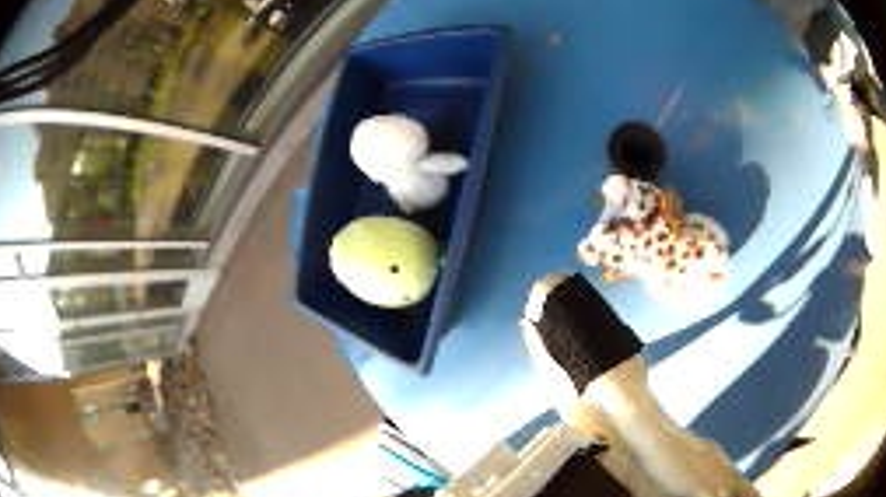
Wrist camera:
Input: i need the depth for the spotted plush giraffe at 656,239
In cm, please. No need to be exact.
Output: Approx. 18cm
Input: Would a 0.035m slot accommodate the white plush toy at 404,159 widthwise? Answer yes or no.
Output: No
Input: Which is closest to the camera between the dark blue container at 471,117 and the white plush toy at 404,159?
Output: The white plush toy
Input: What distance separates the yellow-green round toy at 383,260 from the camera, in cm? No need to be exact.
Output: Approx. 28cm
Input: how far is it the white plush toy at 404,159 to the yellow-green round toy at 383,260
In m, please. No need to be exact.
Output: Approx. 0.11m
